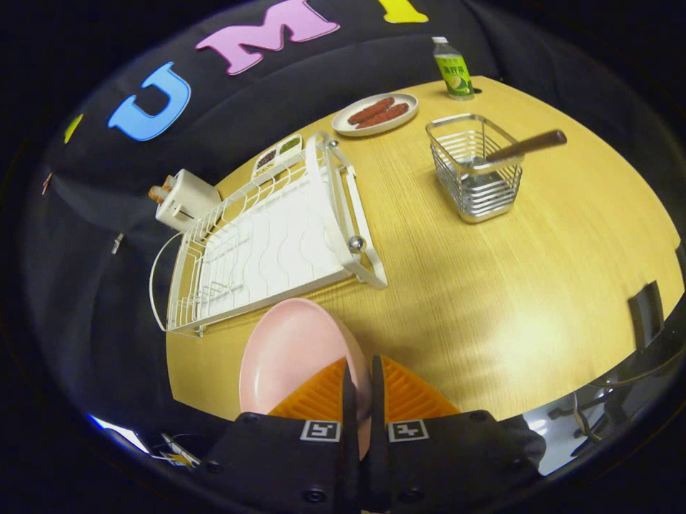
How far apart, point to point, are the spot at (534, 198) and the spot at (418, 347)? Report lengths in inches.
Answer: About 9.8 inches, straight-line.
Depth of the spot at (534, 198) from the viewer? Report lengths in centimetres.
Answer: It's about 20.8 centimetres away.
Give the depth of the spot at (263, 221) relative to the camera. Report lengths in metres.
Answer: Looks like 0.427 metres.
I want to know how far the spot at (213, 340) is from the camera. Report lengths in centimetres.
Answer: It's about 38.0 centimetres away.
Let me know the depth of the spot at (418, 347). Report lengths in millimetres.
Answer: The depth is 209 millimetres.
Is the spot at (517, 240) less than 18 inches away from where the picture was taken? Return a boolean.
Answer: true
